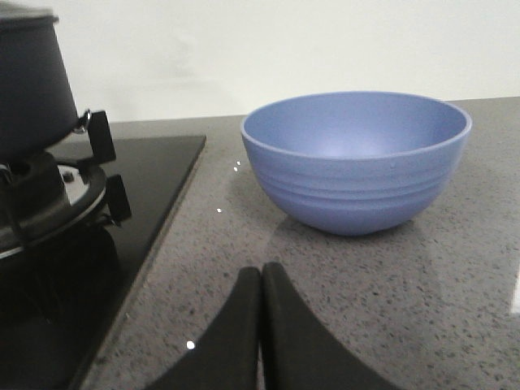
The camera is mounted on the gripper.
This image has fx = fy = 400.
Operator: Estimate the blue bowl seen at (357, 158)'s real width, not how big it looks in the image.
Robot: about 12.3 centimeters
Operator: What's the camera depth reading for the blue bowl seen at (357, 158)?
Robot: about 20.5 centimeters
